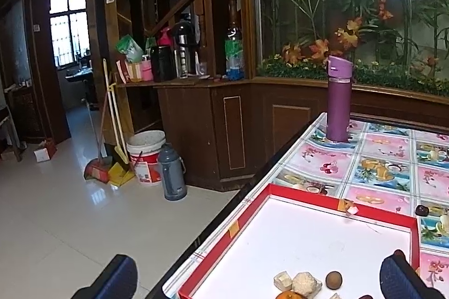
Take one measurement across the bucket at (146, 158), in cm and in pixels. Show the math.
Physical size ≈ 38.9 cm
Opposite edges: (141, 183), (147, 130)
Size in pixels = √((147 - 141)² + (183 - 130)²) = 53 px
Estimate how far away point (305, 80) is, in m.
1.50
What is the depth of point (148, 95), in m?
2.13
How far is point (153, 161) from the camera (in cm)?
191.8
